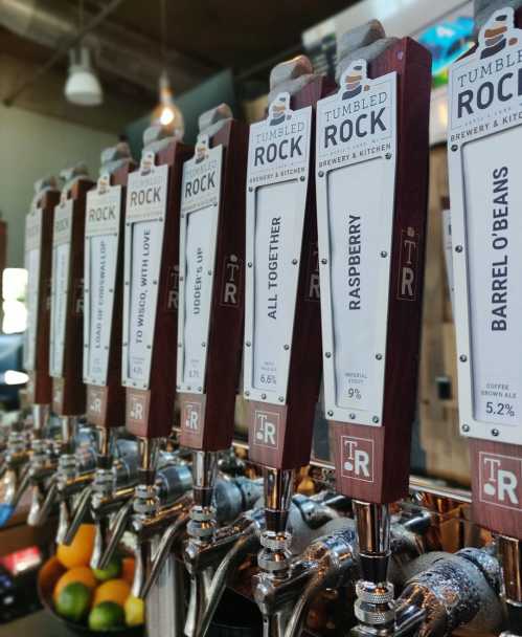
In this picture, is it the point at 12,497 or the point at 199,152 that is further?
the point at 12,497

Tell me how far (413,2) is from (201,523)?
70.1 inches

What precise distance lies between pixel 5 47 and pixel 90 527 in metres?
3.91

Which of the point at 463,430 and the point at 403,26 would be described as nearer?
the point at 463,430

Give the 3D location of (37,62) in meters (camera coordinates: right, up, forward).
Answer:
(-1.63, 1.86, 4.26)

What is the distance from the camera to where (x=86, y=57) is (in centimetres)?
323

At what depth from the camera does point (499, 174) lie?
0.46 m

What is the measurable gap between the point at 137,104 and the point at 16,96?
1105mm

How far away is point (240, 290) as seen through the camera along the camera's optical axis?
2.30 feet

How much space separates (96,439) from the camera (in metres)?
0.99

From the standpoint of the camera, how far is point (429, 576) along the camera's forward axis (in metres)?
0.54

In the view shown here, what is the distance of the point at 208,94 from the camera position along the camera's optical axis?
283 centimetres

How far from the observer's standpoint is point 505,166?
0.46 meters

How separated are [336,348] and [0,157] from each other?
13.3 feet

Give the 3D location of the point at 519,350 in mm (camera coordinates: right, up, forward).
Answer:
(194, -24, 439)

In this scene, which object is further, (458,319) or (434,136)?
(434,136)

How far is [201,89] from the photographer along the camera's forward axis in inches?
115

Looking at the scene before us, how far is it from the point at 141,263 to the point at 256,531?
1.22ft

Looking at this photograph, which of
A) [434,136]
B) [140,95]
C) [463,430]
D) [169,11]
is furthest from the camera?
[140,95]

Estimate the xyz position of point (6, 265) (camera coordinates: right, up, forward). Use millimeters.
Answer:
(-606, 126, 1395)

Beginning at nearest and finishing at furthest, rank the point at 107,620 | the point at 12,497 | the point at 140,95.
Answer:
the point at 107,620 < the point at 12,497 < the point at 140,95

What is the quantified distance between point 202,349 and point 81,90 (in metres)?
2.92

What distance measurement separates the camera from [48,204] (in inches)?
42.6
